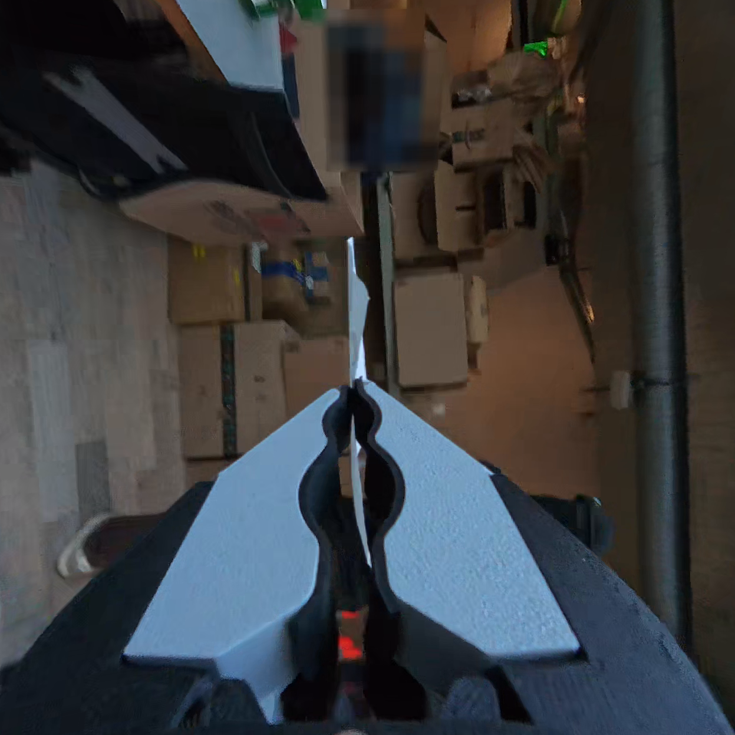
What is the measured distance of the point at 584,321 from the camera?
4440 mm

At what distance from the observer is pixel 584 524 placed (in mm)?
1313

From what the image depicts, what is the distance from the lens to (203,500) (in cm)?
8.8

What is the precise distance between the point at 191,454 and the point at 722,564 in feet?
8.625

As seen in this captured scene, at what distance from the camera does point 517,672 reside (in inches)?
2.28

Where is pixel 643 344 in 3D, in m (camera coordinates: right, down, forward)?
(1.671, -0.112, 2.961)

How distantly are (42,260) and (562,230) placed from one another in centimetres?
465.8

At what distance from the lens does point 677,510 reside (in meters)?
2.794

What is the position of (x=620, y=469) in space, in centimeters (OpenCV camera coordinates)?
(176.1, 73.4, 327.5)

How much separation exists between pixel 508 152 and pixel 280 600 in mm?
3629

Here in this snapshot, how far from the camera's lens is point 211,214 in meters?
1.633

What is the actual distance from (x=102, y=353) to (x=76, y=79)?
1.119 m

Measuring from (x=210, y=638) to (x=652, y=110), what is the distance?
3681 millimetres

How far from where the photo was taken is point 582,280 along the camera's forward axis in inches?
194.70

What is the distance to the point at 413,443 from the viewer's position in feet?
0.344

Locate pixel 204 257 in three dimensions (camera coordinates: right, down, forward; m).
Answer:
(-0.799, -0.514, 2.396)

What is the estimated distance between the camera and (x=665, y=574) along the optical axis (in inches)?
109.26
